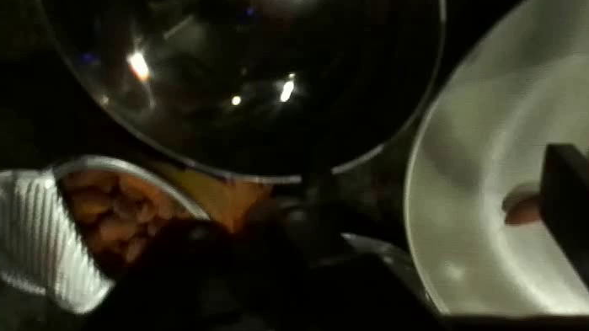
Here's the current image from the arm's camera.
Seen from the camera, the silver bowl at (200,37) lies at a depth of 23cm.
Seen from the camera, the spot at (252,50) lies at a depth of 22cm.
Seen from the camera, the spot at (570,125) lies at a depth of 21cm.
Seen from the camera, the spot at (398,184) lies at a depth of 27cm.
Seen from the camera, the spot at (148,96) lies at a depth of 23cm.
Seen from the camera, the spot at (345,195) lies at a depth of 28cm.
